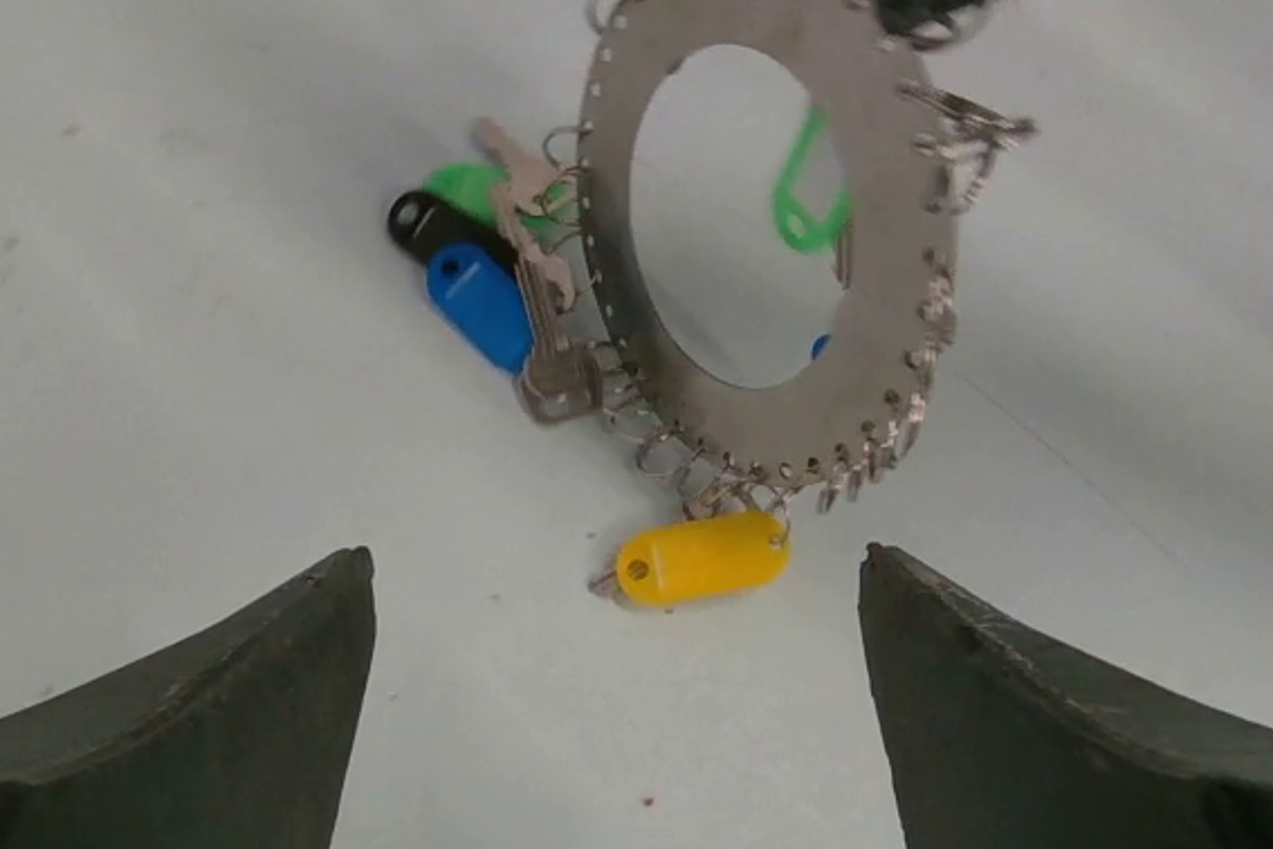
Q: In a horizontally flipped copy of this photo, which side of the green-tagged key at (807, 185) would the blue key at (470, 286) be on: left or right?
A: Right
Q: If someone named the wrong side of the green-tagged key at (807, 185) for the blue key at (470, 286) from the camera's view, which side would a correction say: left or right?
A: Left
